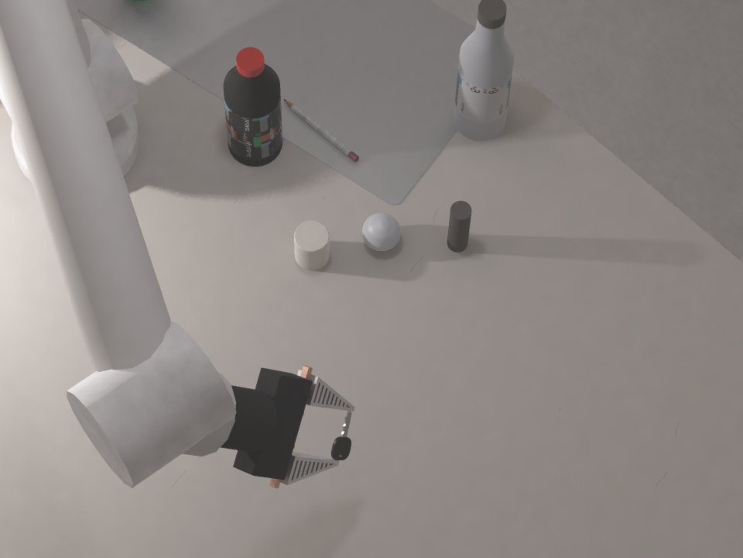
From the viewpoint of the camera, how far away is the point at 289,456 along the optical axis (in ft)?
7.320

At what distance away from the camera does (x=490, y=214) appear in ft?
8.343

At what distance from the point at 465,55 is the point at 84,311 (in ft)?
1.924

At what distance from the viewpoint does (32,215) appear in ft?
8.309

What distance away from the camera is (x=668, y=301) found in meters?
2.499

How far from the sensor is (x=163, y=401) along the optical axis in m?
2.056

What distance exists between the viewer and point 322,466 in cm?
228.3

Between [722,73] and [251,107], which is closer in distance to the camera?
[251,107]

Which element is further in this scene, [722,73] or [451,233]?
[722,73]

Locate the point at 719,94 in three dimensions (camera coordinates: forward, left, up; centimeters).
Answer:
(344.6, -53.0, 28.1)

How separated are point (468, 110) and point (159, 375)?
0.622 m

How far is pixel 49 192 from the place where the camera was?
210.1cm

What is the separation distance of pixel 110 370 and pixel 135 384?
3.2 cm

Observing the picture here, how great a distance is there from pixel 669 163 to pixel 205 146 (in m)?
1.034

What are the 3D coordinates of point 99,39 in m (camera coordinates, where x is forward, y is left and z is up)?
(2.430, 0.292, 0.257)

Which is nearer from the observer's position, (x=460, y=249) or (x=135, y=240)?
(x=135, y=240)

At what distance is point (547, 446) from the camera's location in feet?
7.946
